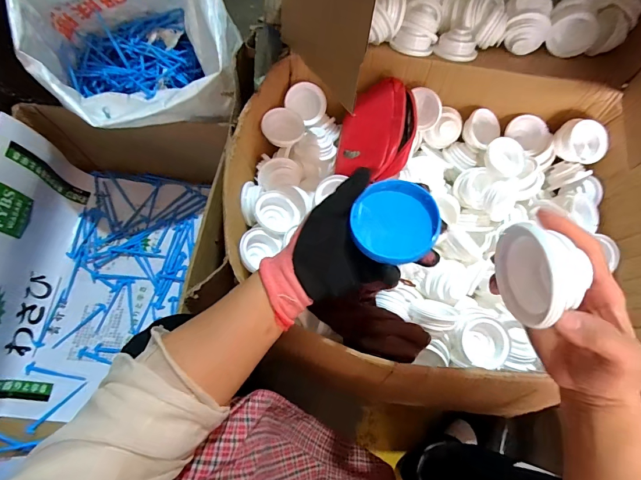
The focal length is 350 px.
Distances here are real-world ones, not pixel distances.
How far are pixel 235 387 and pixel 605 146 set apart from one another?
697 mm

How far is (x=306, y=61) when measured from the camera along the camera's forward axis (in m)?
0.608

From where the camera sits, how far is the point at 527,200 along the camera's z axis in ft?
2.152

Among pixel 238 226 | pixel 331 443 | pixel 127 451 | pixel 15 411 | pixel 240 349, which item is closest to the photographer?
pixel 127 451

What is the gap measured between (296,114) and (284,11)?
15.9cm

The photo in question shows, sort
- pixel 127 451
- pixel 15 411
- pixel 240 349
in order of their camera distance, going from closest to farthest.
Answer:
pixel 127 451
pixel 240 349
pixel 15 411

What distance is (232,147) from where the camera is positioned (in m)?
0.549

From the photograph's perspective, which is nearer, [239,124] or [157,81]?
[239,124]

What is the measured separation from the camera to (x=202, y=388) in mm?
307

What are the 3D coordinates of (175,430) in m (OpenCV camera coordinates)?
(-0.120, 0.158, 0.293)

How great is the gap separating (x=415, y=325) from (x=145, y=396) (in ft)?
1.162

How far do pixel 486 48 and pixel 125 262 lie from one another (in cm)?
88.4

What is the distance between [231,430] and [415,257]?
0.277m

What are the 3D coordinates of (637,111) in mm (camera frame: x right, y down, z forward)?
(450, -183, 503)

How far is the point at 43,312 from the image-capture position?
2.575ft

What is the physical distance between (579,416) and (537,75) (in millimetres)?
563

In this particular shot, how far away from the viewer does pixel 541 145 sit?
65.8cm

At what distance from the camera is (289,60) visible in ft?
2.023

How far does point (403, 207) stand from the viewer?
0.329m

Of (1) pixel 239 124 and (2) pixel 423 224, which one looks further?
(1) pixel 239 124

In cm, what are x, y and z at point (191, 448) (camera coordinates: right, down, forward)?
(-11.4, 18.4, 31.2)

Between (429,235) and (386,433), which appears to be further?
(386,433)

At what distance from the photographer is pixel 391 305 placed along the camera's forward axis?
51.4 centimetres
